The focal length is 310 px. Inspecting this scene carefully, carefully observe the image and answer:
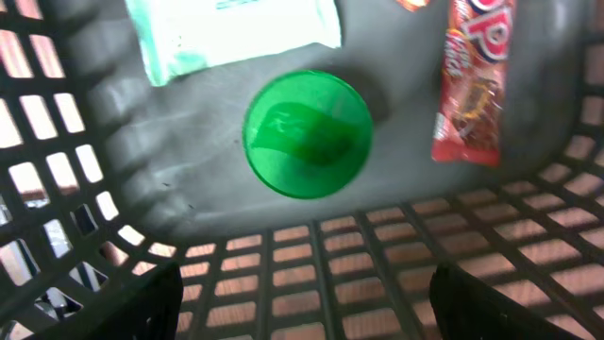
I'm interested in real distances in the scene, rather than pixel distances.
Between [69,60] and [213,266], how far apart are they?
0.169 m

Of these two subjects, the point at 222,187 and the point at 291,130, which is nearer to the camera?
the point at 291,130

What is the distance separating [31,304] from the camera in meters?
0.154

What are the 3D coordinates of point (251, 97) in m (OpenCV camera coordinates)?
(-0.039, -0.054, 0.228)

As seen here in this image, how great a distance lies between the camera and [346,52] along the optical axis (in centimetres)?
22.3

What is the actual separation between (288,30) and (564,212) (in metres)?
0.212

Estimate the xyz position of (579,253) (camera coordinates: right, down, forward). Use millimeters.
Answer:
(148, 45, 163)

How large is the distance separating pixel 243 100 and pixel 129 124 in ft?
0.285

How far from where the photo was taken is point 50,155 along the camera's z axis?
0.595 ft

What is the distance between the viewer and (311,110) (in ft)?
0.498

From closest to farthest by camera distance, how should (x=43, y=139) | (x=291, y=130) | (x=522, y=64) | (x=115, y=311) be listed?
(x=115, y=311)
(x=291, y=130)
(x=43, y=139)
(x=522, y=64)

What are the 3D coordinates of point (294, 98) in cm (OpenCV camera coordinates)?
(-0.5, -3.5, 15.1)

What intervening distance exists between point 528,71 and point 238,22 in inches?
8.48

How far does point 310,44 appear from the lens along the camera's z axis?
0.220m

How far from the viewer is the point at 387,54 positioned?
22.4cm

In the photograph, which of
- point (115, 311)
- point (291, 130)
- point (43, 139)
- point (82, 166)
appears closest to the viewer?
point (115, 311)

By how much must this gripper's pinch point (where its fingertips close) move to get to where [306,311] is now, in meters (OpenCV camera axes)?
(0.002, 0.042, 0.069)

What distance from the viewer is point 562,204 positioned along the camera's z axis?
0.201 m

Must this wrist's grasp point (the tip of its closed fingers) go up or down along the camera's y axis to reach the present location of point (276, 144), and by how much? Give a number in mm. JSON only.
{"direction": "up", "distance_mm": 46}

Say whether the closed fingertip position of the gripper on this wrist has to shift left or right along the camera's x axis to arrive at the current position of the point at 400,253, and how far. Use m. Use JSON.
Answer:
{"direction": "right", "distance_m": 0.062}

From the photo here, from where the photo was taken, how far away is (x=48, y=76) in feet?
0.620

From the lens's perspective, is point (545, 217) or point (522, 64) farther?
point (522, 64)

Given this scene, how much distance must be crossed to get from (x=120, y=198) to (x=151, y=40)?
4.62 inches

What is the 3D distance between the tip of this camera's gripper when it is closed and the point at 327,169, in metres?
0.074

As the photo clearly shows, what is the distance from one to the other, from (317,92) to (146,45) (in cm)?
12.3

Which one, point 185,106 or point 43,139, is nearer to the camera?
point 43,139

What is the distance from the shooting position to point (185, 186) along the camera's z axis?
24.4 centimetres
